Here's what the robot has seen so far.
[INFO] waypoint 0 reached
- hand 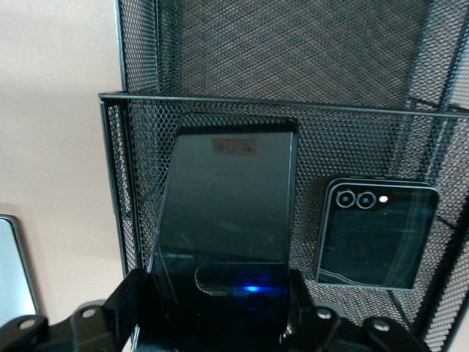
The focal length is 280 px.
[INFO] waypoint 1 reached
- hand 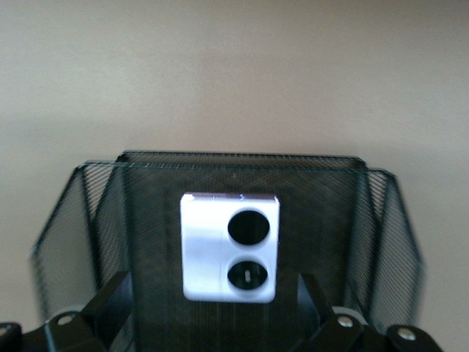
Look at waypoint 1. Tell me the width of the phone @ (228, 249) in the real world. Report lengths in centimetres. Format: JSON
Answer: {"estimate_cm": 7.5}
